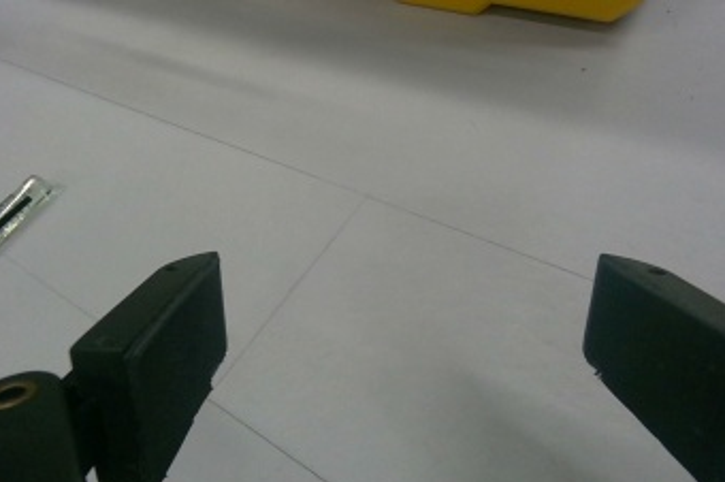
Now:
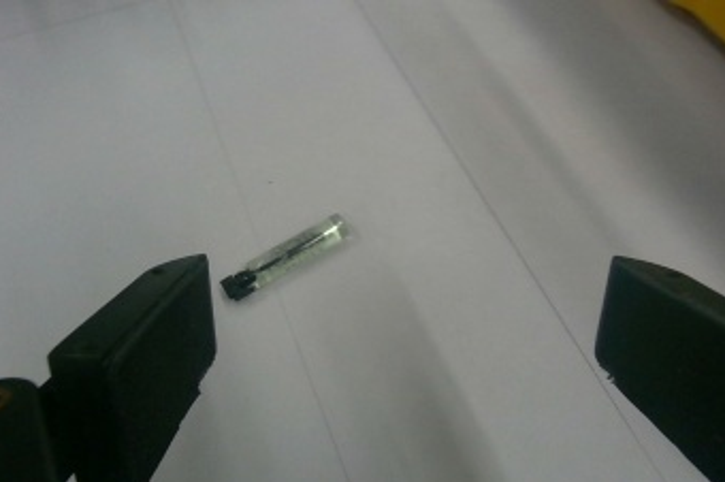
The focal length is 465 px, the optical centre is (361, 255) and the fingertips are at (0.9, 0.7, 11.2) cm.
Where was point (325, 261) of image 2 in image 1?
[38, 214]
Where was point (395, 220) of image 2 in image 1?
[90, 162]
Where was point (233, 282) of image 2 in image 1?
out of view
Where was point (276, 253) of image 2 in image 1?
out of view
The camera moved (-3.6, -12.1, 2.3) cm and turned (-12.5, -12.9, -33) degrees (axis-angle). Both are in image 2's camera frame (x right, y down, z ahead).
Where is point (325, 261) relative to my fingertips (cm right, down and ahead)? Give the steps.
Match in image 1: (38, 214)
Lens distortion: small
Without the rotation = (38, 214) rotated by (12.5, 12.9, 33) degrees = (248, -16)
Parallax in y = -16 - 261 = -277 px
Pixels from centre = -16 - 255 = -271 px
Depth = (focal length * move down - pixels from centre * move ahead) / parallax = (465 * (-12.1) - (-271) * 2.3) / (-277) = (-5626.5 - (-623.3)) / (-277) = -5003.2 / (-277) = 18.1 cm
Right of the camera = (x - centre x) * depth / focal length = (325 - 361) * 18.1 / 465 = -1.4 cm
Down from the camera = (y - centre y) * depth / focal length = (261 - 255) * 18.1 / 465 = 0.2 cm
From the fingertips = (right, down, depth) - fingertips = (-1.4, 0.2, 18.1) - (0.9, 0.7, 11.2) = (-2.3, -0.5, 6.9) cm
Would the fingertips close on that exact spot? no
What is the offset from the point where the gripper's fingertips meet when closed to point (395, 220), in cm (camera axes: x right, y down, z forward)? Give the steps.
Match in image 1: (90, 162)
Lens distortion: small
Without the rotation = (90, 162) rotated by (12.5, 12.9, 33) degrees = (312, -42)
Parallax in y = -42 - 220 = -262 px
Pixels from centre = -42 - 255 = -297 px
Depth = (focal length * move down - pixels from centre * move ahead) / parallax = (465 * (-12.1) - (-297) * 2.3) / (-262) = (-5626.5 - (-683.1)) / (-262) = -4943.4 / (-262) = 18.9 cm
Right of the camera = (x - centre x) * depth / focal length = (395 - 361) * 18.9 / 465 = 1.4 cm
Down from the camera = (y - centre y) * depth / focal length = (220 - 255) * 18.9 / 465 = -1.4 cm
From the fingertips = (right, down, depth) - fingertips = (1.4, -1.4, 18.9) - (0.9, 0.7, 11.2) = (0.5, -2.1, 7.7) cm
Would the fingertips close on that exact spot? no
